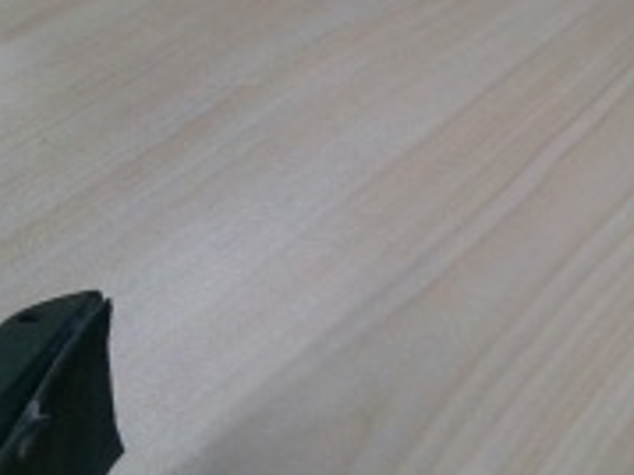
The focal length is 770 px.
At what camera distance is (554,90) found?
0.678ft

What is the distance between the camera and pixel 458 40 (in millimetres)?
210

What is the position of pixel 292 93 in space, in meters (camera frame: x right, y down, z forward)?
(-0.006, -0.035, 0.190)

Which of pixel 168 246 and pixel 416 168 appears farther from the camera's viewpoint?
pixel 416 168

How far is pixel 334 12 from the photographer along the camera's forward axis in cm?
20.8

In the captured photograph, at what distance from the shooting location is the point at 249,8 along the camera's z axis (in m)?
0.202

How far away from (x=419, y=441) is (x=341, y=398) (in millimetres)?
17

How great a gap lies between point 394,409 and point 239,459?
1.28 inches

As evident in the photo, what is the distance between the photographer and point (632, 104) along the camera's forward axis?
0.687 feet

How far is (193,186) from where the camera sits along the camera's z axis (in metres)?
0.170

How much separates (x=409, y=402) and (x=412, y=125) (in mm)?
72

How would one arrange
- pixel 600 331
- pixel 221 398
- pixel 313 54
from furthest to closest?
1. pixel 313 54
2. pixel 600 331
3. pixel 221 398

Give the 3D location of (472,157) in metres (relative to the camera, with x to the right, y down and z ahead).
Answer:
(0.038, -0.019, 0.189)

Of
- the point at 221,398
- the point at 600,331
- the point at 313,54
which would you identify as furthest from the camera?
the point at 313,54

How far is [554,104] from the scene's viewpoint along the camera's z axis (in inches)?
8.03

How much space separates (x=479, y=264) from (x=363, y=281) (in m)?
0.028

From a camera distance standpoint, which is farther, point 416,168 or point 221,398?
point 416,168

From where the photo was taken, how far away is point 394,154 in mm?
186

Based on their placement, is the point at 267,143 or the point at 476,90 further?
the point at 476,90

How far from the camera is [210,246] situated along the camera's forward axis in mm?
163

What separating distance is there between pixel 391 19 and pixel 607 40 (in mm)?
63

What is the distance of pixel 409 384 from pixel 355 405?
0.012 metres

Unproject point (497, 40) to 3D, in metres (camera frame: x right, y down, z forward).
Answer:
(0.049, -0.053, 0.213)
